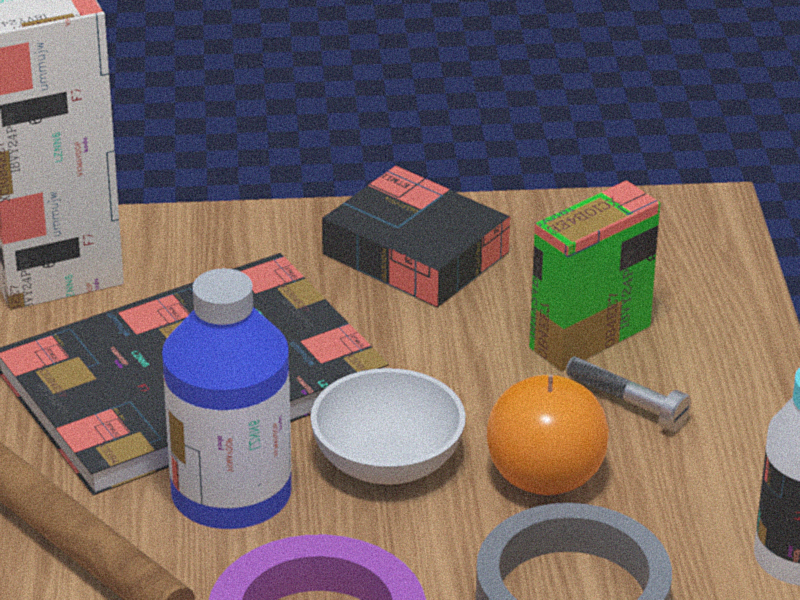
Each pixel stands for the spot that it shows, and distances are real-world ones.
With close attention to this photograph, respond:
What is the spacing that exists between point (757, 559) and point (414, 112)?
1967 millimetres

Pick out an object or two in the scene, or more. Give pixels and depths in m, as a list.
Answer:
- bowl (388, 424): 1.405 m
- box (593, 274): 1.425 m

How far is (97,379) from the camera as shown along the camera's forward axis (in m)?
1.42

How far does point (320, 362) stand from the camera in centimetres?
143.1

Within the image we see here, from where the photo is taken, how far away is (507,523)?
1311 millimetres

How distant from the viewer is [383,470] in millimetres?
1341

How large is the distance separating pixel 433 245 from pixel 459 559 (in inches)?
9.61

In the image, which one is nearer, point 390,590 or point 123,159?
point 390,590

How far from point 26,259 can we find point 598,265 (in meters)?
0.33

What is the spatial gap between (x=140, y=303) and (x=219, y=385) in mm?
202

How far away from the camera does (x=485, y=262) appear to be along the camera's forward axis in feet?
5.00

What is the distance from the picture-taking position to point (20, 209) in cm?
145.7

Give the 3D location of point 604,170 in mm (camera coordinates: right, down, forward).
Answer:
(252, -160, 3143)

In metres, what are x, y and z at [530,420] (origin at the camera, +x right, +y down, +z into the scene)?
(0.068, 0.063, 1.330)

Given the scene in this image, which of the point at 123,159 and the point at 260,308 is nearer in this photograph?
the point at 260,308

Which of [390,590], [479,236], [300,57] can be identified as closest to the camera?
[390,590]

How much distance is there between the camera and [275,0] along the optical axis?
3.47 m

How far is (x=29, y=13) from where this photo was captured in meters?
1.40
